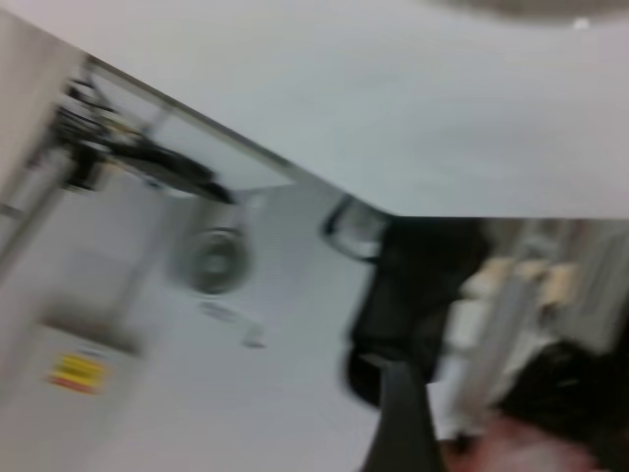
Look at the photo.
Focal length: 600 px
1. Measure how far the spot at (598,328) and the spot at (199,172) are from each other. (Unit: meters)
around 0.859 m
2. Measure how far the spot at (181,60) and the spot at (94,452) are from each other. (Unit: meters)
around 2.049 m
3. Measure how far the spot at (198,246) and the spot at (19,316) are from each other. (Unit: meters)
around 0.659 m
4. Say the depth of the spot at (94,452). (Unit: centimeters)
around 219.1 cm
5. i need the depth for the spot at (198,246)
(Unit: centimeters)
around 210.2 cm
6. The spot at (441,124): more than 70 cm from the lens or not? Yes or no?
no
